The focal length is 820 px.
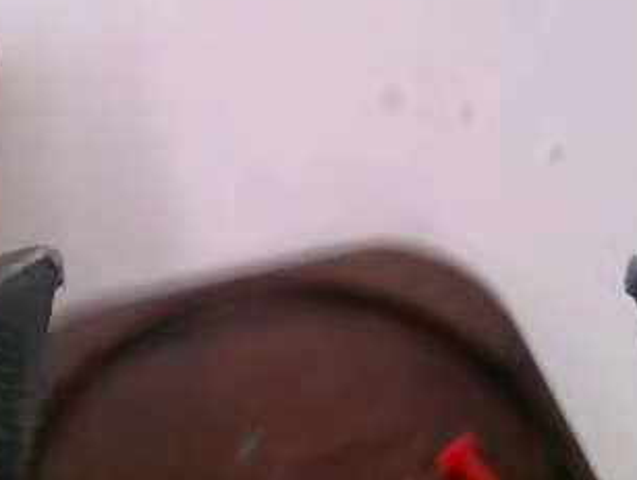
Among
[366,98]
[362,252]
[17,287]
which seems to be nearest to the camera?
[17,287]

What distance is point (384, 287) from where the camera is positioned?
154mm

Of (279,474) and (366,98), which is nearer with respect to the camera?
(279,474)

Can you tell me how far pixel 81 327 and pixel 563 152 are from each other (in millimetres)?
113

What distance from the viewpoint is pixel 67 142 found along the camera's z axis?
18.7 centimetres

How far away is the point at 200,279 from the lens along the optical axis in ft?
0.538

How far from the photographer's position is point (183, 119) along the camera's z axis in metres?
0.194

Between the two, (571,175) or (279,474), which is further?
(571,175)

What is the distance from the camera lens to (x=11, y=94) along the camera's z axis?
7.75 inches

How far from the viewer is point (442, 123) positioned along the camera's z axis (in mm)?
196

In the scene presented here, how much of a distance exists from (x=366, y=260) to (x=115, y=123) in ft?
0.241

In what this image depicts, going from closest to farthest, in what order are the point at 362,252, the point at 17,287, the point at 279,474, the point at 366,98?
the point at 17,287 < the point at 279,474 < the point at 362,252 < the point at 366,98

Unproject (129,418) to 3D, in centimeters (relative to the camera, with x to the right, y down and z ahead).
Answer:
(-3.2, 3.0, 13.4)

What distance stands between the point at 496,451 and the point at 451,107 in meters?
0.093

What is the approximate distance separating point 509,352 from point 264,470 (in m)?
0.049

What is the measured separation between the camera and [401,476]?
13.0cm

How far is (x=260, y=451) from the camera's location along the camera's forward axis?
132 millimetres

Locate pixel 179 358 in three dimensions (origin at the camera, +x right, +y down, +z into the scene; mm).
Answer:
(-24, 21, 141)

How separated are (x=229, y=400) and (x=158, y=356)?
15mm

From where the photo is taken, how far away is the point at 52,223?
17.1 cm

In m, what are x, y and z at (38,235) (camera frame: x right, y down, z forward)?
(-0.060, -0.001, 0.169)

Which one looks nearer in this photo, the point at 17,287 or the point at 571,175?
the point at 17,287
